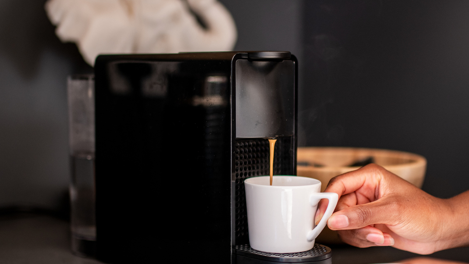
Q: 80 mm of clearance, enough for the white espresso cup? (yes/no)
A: Yes.
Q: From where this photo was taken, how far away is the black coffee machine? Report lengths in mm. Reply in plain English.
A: The distance between the camera and the black coffee machine comes out to 665 mm.
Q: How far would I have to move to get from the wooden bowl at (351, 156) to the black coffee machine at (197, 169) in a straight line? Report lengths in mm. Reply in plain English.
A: The wooden bowl at (351, 156) and the black coffee machine at (197, 169) are 361 mm apart.
